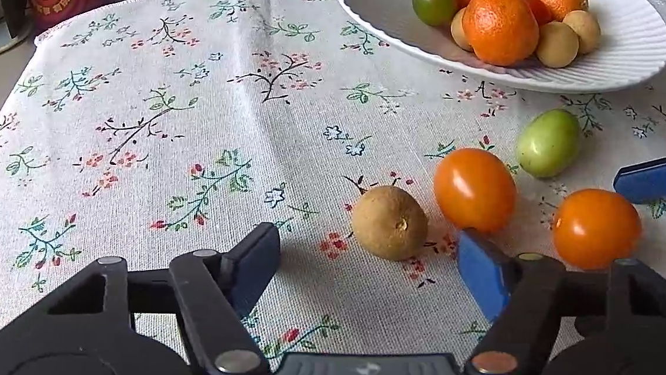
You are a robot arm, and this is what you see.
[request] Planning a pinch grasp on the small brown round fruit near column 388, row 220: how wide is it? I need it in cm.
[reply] The width of the small brown round fruit near column 388, row 220 is 2.7 cm.
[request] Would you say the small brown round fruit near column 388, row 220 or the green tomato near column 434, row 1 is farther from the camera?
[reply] Of the two, the small brown round fruit near column 388, row 220 and the green tomato near column 434, row 1, the farther is the green tomato.
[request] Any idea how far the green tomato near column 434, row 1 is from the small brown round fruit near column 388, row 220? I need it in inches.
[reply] Going straight from the green tomato near column 434, row 1 to the small brown round fruit near column 388, row 220 covers 5.7 in.
